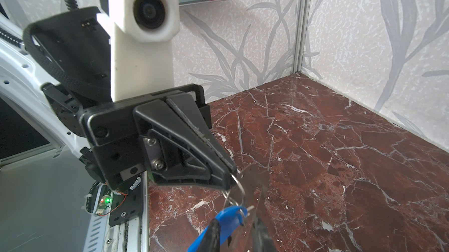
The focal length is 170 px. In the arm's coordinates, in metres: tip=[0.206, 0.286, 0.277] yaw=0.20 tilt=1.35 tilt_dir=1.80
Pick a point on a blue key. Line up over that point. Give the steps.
Blue key: pixel (228, 218)
Going straight down, the gripper lands at: (233, 231)
Gap right in the picture ≈ -0.002 m
Gap up in the picture ≈ 0.005 m
Picture right, in the arm's axes = (cos(yaw), sin(yaw)) = (cos(0.20), sin(0.20)) = (0.980, 0.199)
Picture up, in the arm's axes = (-sin(yaw), cos(yaw)) = (-0.199, 0.980)
Move = gap right × picture right + gap up × picture up = -0.002 × (0.980, 0.199) + 0.005 × (-0.199, 0.980) = (-0.003, 0.005) m
Goal = tip + move = (0.206, 0.286) + (-0.003, 0.005) = (0.203, 0.291) m
Length of the move = √((-0.003)² + 0.005²) = 0.006 m
Lined up already (within 0.02 m)? 0.006 < 0.02, so yes
